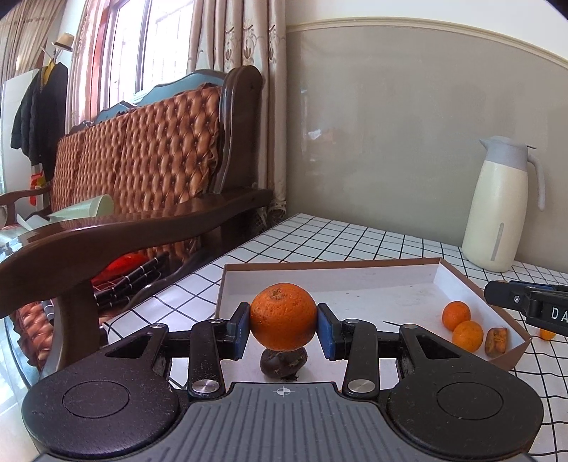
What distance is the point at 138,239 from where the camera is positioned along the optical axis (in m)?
0.355

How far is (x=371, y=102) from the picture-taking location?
1.845 feet

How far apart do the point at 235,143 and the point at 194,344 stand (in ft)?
1.944

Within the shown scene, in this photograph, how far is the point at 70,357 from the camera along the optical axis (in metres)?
0.279

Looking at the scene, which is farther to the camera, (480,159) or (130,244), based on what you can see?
(480,159)

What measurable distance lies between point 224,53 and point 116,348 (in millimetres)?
810

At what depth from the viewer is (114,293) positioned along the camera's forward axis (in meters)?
0.479

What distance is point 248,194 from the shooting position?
1.985 ft

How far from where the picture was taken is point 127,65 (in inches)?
47.52

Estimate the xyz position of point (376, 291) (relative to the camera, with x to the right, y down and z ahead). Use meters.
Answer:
(0.133, 0.066, 0.362)

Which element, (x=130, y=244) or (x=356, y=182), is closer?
(x=130, y=244)

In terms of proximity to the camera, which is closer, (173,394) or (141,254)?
(173,394)

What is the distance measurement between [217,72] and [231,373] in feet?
2.454

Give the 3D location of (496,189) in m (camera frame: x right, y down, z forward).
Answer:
(0.408, -0.109, 0.381)

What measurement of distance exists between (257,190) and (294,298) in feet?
1.783

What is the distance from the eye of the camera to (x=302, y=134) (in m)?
0.675

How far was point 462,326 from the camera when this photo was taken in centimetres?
24.0
